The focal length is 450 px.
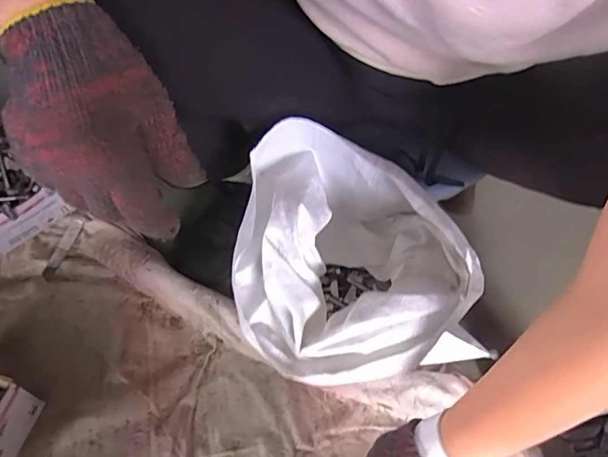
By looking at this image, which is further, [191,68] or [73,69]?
[191,68]

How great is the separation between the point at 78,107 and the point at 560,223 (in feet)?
2.048

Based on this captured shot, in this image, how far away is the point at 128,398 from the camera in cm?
55.6

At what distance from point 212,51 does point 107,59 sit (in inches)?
7.91

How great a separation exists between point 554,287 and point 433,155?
0.307 metres

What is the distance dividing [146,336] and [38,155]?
404 millimetres

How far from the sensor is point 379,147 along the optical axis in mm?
543

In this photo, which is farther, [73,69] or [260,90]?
[260,90]

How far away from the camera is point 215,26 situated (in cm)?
42.2

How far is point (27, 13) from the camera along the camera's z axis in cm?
23.6

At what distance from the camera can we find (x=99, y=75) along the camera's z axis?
24.0 centimetres

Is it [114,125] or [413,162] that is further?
[413,162]

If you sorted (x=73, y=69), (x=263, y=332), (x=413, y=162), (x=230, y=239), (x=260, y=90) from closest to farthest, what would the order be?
(x=73, y=69) → (x=263, y=332) → (x=260, y=90) → (x=413, y=162) → (x=230, y=239)

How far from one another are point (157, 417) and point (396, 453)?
1.012ft

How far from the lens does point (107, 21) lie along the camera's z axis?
24.9 cm

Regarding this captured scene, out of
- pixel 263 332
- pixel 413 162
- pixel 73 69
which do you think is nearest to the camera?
pixel 73 69

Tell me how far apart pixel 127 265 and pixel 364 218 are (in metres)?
0.337

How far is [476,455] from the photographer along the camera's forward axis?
34.4 cm

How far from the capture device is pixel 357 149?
47.2cm

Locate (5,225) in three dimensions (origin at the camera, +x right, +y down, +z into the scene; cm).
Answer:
(-41.6, -0.4, 62.4)

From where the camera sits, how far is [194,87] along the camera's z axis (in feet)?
1.398

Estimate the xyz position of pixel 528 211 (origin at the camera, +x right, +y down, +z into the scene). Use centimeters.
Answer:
(32.9, -2.4, 65.5)

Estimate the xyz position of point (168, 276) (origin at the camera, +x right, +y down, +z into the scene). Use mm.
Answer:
(-184, 66, 609)
